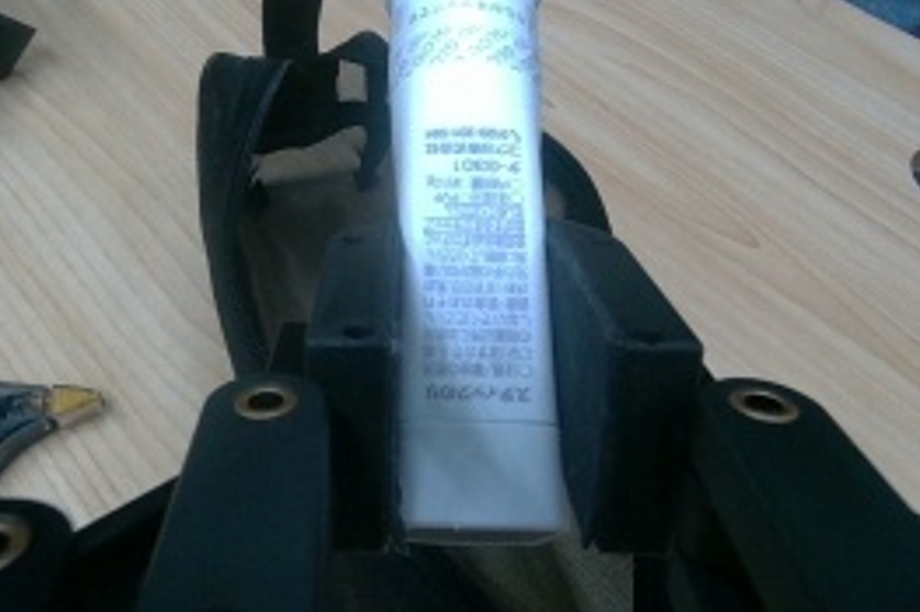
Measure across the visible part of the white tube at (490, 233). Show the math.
Actual size ≈ 2.0 cm
Edges: (403, 238), (543, 231)
Size in pixels = √((543 - 403)² + (238 - 231)²) = 140 px
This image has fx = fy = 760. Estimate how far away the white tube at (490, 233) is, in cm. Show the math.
Depth = focal length × actual size / size in pixels = 760 × 2.0 / 140 = 10.9 cm
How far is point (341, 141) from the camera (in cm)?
28.5
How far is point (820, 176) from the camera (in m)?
0.305
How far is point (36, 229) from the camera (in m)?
0.259
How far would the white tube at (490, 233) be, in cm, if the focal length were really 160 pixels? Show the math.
Depth = focal length × actual size / size in pixels = 160 × 2.0 / 140 = 2.3 cm
